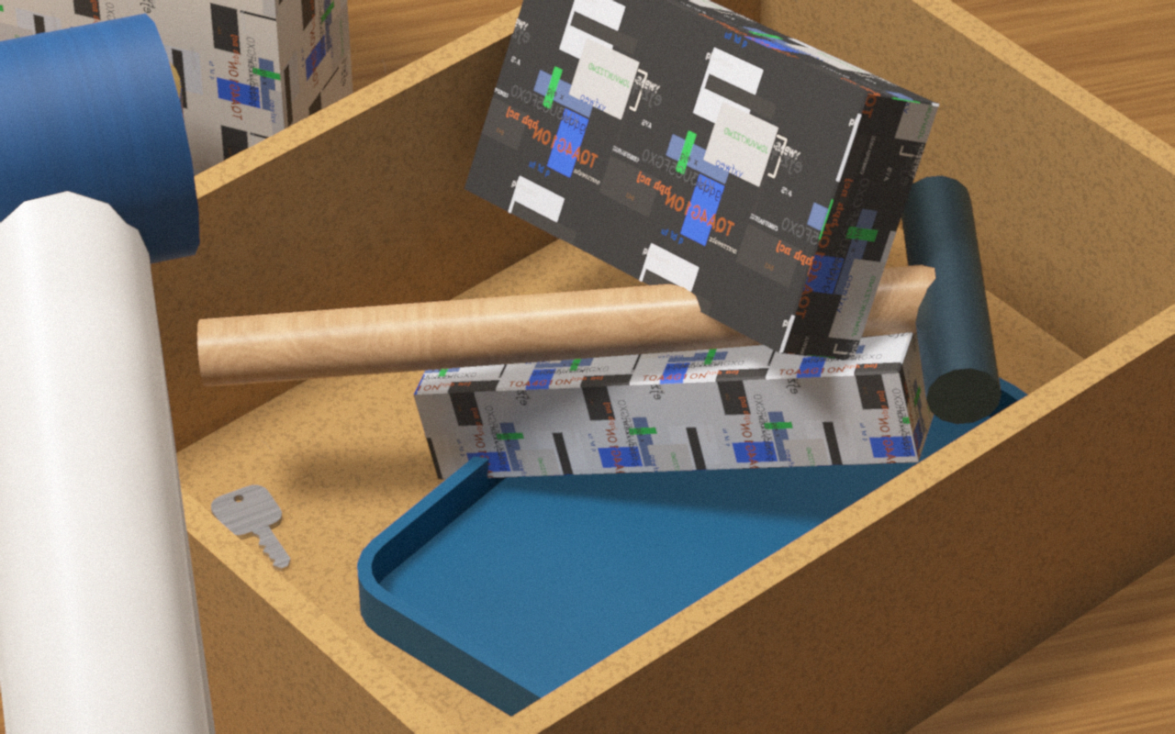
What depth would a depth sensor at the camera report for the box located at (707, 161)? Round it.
Close to 1.6 m.
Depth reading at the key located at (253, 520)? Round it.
Somewhere near 1.6 m.
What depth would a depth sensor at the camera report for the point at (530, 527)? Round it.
1.6 m, roughly.
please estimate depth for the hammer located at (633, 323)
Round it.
Roughly 1.6 m from the viewpoint.
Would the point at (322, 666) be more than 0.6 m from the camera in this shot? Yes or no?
yes
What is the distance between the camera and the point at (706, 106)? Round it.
That's 1.6 m.
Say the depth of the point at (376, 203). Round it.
1.7 m.
